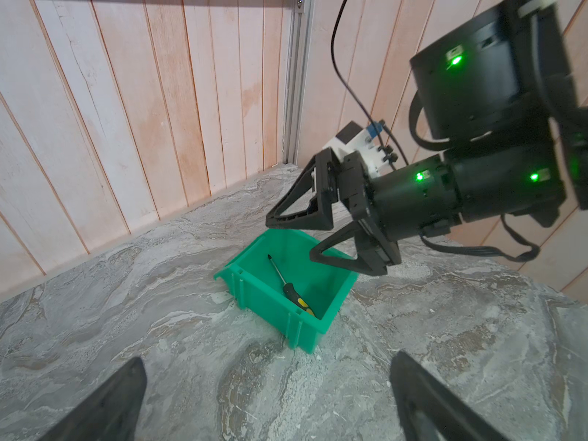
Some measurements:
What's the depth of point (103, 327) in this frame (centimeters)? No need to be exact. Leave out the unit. 31
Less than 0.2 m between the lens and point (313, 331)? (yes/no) No.
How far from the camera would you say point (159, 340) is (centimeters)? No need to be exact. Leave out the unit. 31
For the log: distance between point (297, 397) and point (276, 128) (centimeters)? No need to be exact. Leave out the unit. 56
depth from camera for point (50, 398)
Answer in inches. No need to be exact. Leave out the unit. 10
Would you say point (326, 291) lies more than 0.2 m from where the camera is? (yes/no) Yes.
